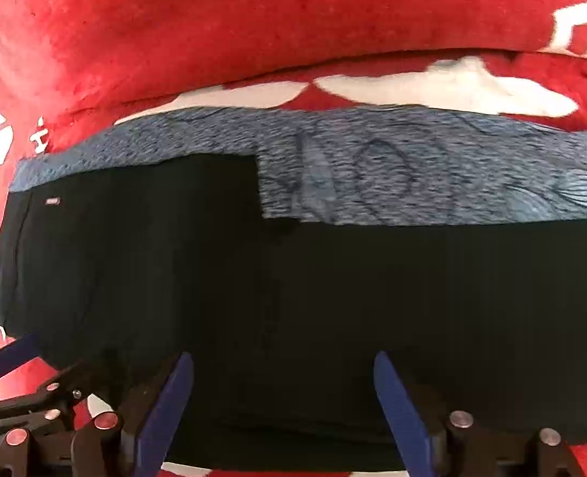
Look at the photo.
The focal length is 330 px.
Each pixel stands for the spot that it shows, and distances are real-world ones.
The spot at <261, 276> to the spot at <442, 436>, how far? around 118 mm
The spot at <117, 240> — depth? around 203 mm
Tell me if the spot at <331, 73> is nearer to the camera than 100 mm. no
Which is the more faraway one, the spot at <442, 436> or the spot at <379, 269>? the spot at <379, 269>
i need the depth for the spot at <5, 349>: around 160 mm
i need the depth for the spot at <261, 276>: around 166 mm
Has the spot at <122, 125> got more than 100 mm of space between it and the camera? yes
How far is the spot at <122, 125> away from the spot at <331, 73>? around 147 mm
